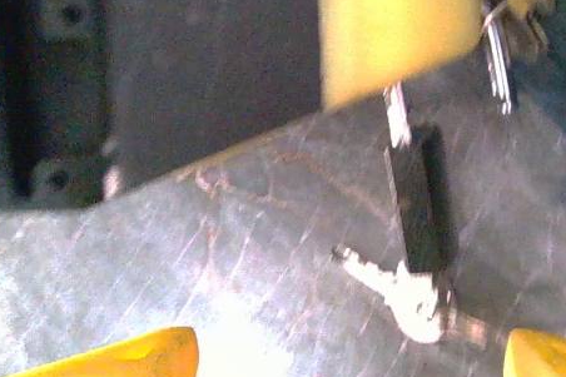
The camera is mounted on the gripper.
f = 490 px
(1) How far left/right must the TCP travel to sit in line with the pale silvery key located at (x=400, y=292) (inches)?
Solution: right by 0.5 in
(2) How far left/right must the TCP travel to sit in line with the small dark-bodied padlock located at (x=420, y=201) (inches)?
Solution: right by 0.5 in
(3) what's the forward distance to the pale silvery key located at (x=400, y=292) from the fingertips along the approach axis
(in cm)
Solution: about 4.0 cm
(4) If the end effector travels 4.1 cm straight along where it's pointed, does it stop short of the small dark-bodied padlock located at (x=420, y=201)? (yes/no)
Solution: no
